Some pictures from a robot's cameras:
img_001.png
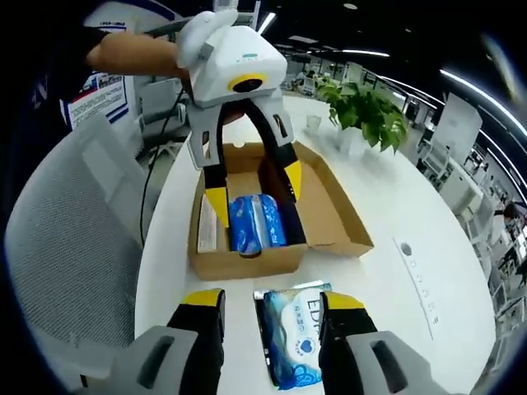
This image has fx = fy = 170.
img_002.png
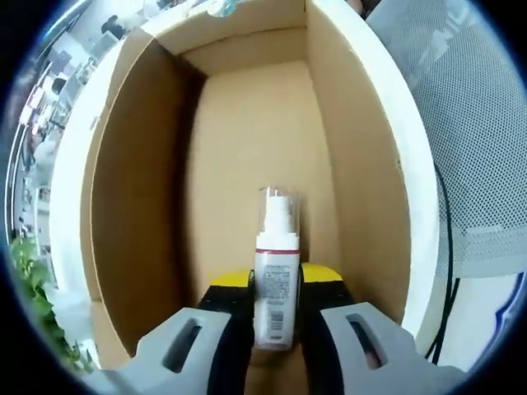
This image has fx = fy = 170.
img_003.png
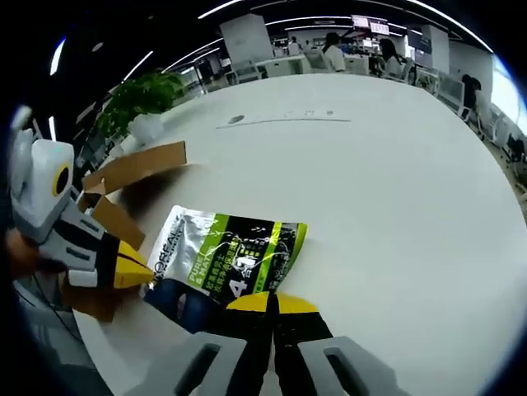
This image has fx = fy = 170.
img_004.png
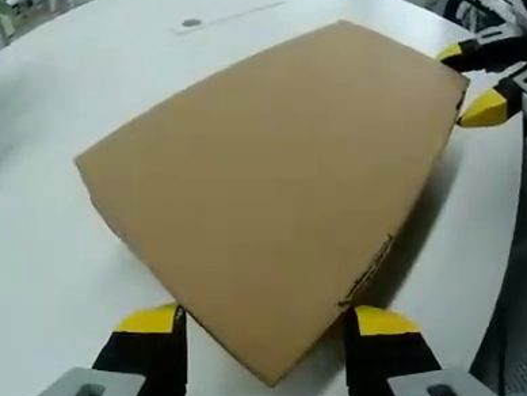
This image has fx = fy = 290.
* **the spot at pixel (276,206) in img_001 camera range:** 33.5cm
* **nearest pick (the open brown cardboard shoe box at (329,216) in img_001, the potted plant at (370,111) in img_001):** The open brown cardboard shoe box
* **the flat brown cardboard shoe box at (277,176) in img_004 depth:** 13.6cm
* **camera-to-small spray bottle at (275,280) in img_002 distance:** 9.7cm
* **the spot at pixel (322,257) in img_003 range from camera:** 13.5cm
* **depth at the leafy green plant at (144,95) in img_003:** 38.8cm
